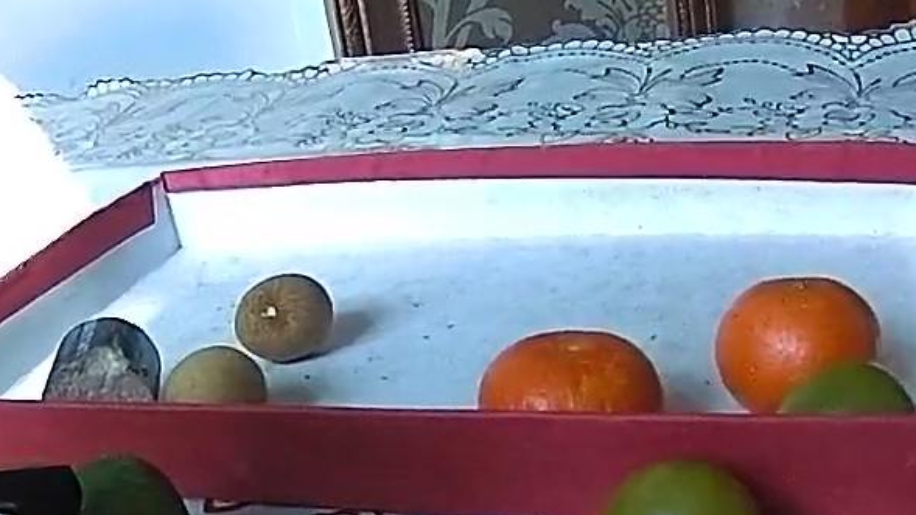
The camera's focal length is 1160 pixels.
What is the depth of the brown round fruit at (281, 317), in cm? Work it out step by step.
Physical span: about 3.1 cm
Edges: (235, 317), (333, 317)
Span in the image = 333 - 235 = 98 px
Distance = focal length * physical span / span in the image = 1160 * 3.1 / 98 = 36.7 cm
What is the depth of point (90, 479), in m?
0.27
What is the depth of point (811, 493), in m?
0.24
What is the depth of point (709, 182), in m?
0.39
